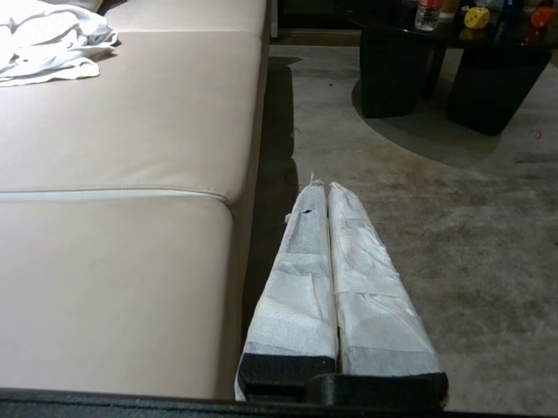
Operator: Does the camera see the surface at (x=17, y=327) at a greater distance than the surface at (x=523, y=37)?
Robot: No.
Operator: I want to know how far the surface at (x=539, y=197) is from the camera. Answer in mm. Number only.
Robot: 1195
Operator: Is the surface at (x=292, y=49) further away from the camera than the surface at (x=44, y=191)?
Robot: Yes.
